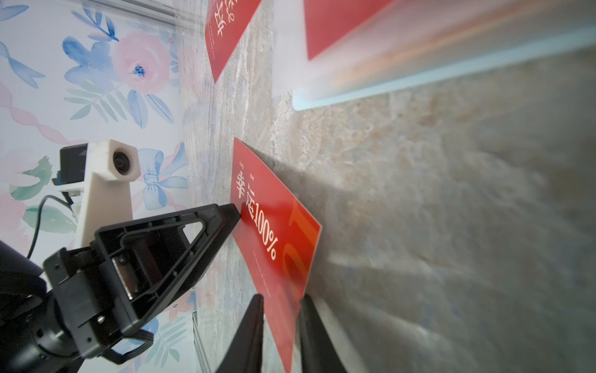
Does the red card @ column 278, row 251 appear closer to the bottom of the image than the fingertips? no
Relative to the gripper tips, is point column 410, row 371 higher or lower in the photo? lower
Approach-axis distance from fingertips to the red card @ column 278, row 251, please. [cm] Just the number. 3.6
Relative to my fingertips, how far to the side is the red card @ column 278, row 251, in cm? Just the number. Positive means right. -0.5
